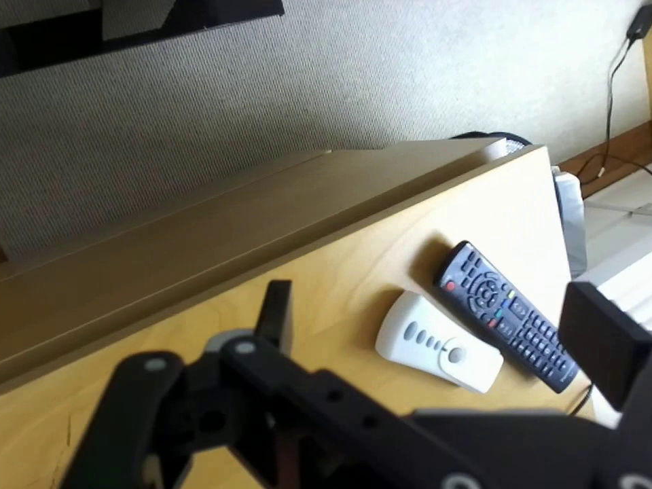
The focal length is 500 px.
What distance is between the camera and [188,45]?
1.02m

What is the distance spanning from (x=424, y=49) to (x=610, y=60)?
25.84 inches

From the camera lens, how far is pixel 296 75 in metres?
1.11

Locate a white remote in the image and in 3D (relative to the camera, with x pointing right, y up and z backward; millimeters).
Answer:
[439, 343], at (95, -83, -416)

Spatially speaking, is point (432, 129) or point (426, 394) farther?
point (432, 129)

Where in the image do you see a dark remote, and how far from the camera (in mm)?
(506, 316), 450 mm

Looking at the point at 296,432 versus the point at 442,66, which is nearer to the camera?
the point at 296,432

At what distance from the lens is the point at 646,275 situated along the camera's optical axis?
91.8cm

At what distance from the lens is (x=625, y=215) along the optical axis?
1.39 m

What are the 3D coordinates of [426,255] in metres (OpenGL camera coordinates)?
(0.089, -0.010, -0.440)

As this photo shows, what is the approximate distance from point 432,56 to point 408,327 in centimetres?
101.0

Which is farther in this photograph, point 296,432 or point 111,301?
point 111,301

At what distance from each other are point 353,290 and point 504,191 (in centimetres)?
17.5

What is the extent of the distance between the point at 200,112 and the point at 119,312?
75.0 centimetres

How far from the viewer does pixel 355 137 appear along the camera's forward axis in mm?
1196

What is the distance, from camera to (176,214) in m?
0.79

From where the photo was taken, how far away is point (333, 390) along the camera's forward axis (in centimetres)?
9.3

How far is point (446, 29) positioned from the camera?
1245 mm

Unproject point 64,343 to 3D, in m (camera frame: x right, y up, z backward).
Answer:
(-0.191, -0.072, -0.367)
